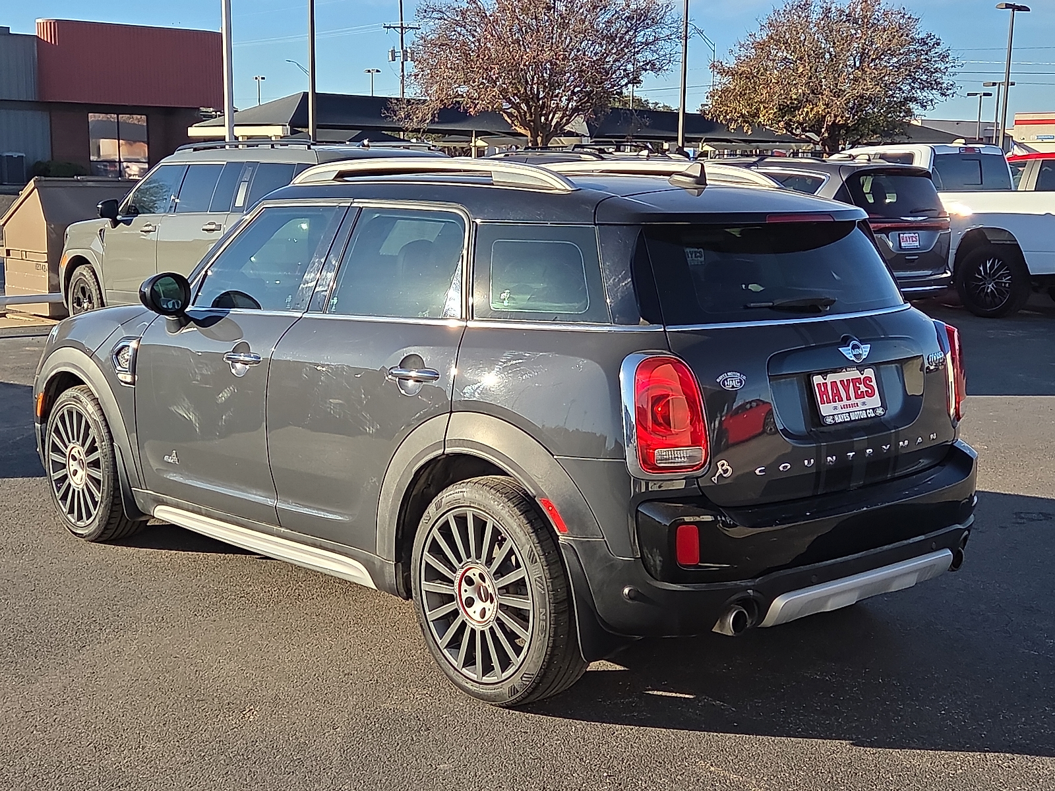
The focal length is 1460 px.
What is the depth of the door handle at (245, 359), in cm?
518.4
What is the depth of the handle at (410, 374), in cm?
444.6
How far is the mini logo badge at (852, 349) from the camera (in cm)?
429.3
